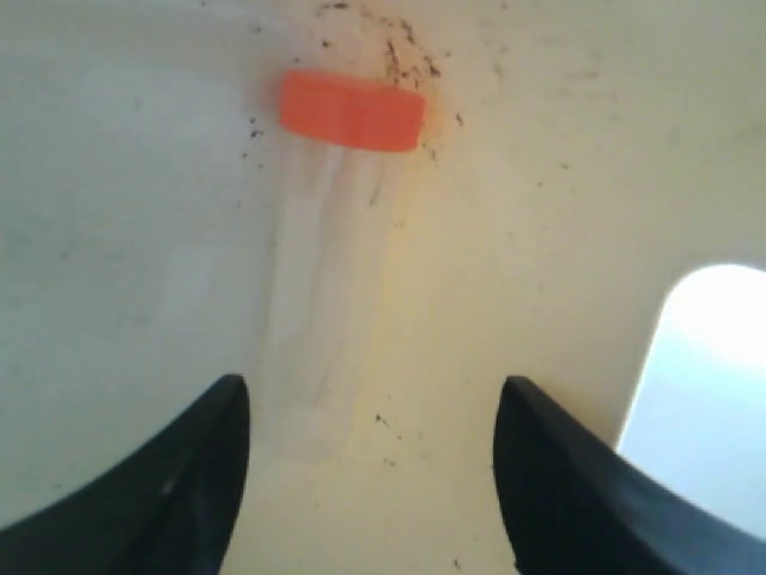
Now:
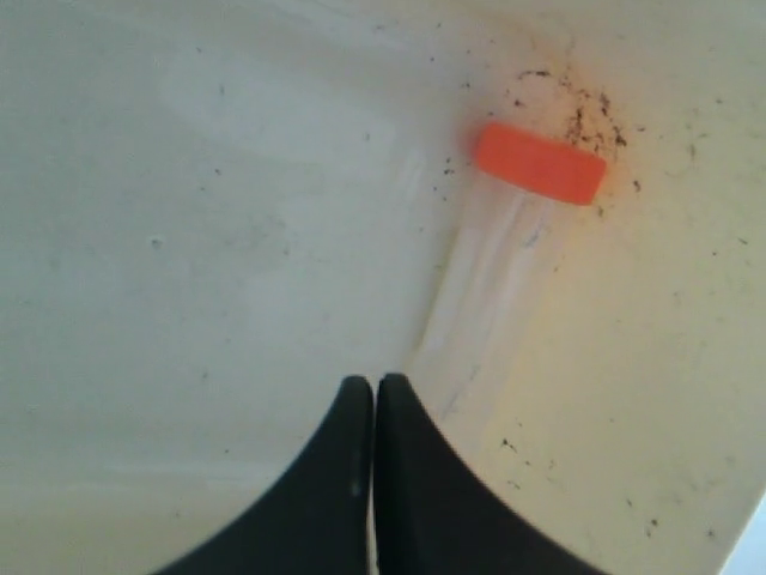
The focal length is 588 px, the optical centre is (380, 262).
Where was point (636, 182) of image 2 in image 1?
[458, 116]
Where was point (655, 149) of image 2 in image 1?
[467, 75]
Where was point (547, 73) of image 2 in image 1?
[345, 5]
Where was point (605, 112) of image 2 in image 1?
[411, 40]
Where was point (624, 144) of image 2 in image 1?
[438, 74]
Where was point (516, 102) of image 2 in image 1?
[323, 42]
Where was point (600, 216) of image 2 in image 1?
[433, 159]
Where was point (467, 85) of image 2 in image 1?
[255, 29]
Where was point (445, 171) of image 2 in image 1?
[253, 134]
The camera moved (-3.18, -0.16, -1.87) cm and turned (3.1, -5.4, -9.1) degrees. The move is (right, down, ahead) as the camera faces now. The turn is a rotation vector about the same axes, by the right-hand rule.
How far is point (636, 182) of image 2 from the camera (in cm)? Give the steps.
Same point in image 1: (458, 116)
Lens distortion: small
Corrected for the turn = (458, 116) rotated by (-3.1, 5.4, 9.1) degrees = (534, 165)
Shift in x = 534 - 636 = -102 px
Pixels from centre = 534 - 380 = 154 px
Depth = (focal length * move right - pixels from centre * move ahead) / shift = (588 * (-3.18) - 154 * (-1.87)) / (-102) = (-1869.84 - (-287.98)) / (-102) = -1581.86 / (-102) = 15.5 cm
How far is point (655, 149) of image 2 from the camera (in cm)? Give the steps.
Same point in image 1: (467, 75)
Lens distortion: small
Corrected for the turn = (467, 75) rotated by (-3.1, 5.4, 9.1) degrees = (549, 126)
Shift in x = 549 - 655 = -106 px
Pixels from centre = 549 - 380 = 169 px
Depth = (focal length * move right - pixels from centre * move ahead) / shift = (588 * (-3.18) - 169 * (-1.87)) / (-106) = (-1869.84 - (-316.03)) / (-106) = -1553.81 / (-106) = 14.7 cm
